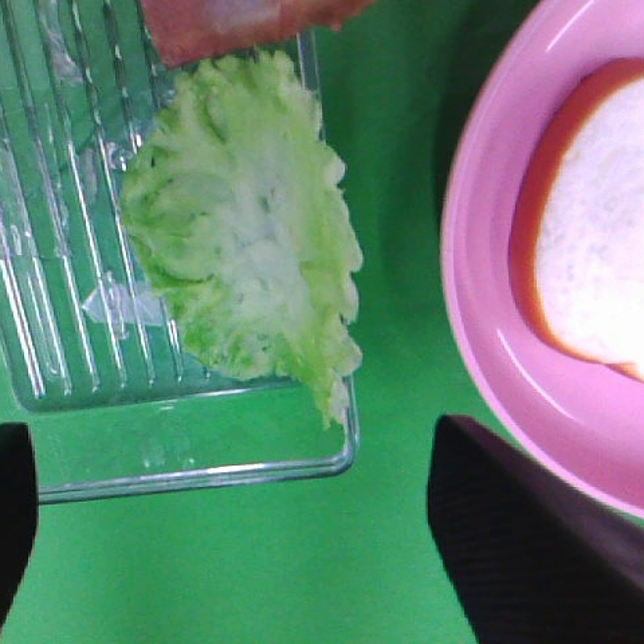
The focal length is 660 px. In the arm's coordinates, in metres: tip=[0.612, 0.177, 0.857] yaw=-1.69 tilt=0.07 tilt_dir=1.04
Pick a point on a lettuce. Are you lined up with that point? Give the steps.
Lettuce: at (236, 213)
Where the gripper would land: (246, 278)
Offset right in the image: about -0.004 m
Offset up in the image: about 0.023 m
Image right, in the arm's axes = (cos(yaw), sin(yaw)) = (cos(-1.69), sin(-1.69)) = (-0.119, -0.993)
Image up, in the arm's axes = (-sin(yaw), cos(yaw)) = (0.993, -0.119)
Move = offset right * image right + offset up * image up = -0.004 * (-0.119, -0.993) + 0.023 * (0.993, -0.119) = (0.023, 0.001) m
New position = tip + move = (0.612, 0.177) + (0.023, 0.001) = (0.635, 0.178) m
Length of the move = sqrt(0.023^2 + 0.001^2) = 0.023 m
Lined up (within 0.02 m)? 0.023 >= 0.02, so no
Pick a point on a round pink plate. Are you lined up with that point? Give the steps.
Round pink plate: at (582, 416)
Where the gripper would land: (246, 278)
Offset right in the image: about 0.115 m
Offset up in the image: about -0.040 m
Image right, in the arm's axes = (cos(yaw), sin(yaw)) = (cos(-1.69), sin(-1.69)) = (-0.119, -0.993)
Image up, in the arm's axes = (-sin(yaw), cos(yaw)) = (0.993, -0.119)
Move = offset right * image right + offset up * image up = 0.115 * (-0.119, -0.993) + (-0.040) * (0.993, -0.119) = (-0.053, -0.109) m
New position = tip + move = (0.612, 0.177) + (-0.053, -0.109) = (0.559, 0.068) m
Length of the move = sqrt((-0.053)^2 + (-0.109)^2) = 0.121 m
Lined up (within 0.02 m)? 0.121 >= 0.02, so no
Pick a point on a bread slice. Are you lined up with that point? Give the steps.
Bread slice: at (585, 240)
Where the gripper would land: (246, 278)
Offset right in the image: about 0.101 m
Offset up in the image: about 0.021 m
Image right, in the arm's axes = (cos(yaw), sin(yaw)) = (cos(-1.69), sin(-1.69)) = (-0.119, -0.993)
Image up, in the arm's axes = (-sin(yaw), cos(yaw)) = (0.993, -0.119)
Move = offset right * image right + offset up * image up = 0.101 * (-0.119, -0.993) + 0.021 * (0.993, -0.119) = (0.009, -0.103) m
New position = tip + move = (0.612, 0.177) + (0.009, -0.103) = (0.621, 0.074) m
Length of the move = sqrt(0.009^2 + (-0.103)^2) = 0.103 m
Lined up (within 0.02 m)? 0.103 >= 0.02, so no
